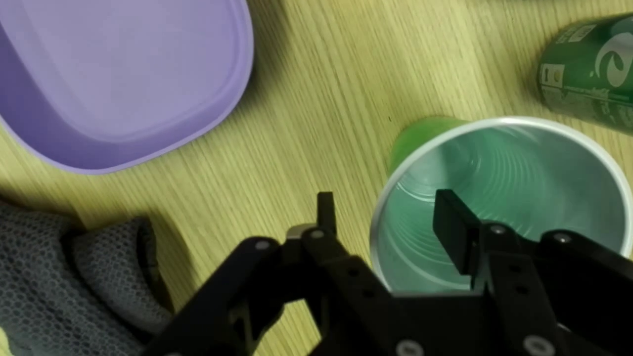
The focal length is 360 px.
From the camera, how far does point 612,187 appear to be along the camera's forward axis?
0.135 meters

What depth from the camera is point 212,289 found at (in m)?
0.098

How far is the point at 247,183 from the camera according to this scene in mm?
256

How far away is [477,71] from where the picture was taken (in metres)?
0.220

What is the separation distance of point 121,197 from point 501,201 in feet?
0.845

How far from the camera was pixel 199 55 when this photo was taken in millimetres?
234

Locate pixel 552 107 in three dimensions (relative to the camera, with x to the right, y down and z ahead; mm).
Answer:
(137, -42, 214)

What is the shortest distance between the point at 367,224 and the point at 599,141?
0.154 metres

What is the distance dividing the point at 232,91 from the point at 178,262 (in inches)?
5.55

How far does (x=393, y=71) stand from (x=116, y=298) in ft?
0.763

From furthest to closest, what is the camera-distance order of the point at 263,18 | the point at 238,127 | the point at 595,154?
the point at 238,127 → the point at 263,18 → the point at 595,154

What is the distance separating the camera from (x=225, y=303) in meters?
0.092

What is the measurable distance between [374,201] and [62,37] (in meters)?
0.234

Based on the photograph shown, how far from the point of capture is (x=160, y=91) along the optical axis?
24.3cm

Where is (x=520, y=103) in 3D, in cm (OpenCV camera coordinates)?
(12.4, -4.6, 22.3)

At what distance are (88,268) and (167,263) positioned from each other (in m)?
0.053

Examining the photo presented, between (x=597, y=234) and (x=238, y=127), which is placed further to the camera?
(x=238, y=127)

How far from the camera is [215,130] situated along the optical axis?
0.247 m

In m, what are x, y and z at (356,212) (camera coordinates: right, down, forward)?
(0.026, 0.024, 0.254)

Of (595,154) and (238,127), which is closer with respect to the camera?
(595,154)

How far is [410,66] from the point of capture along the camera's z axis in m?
0.223

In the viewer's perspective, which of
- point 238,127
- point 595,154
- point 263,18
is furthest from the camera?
point 238,127
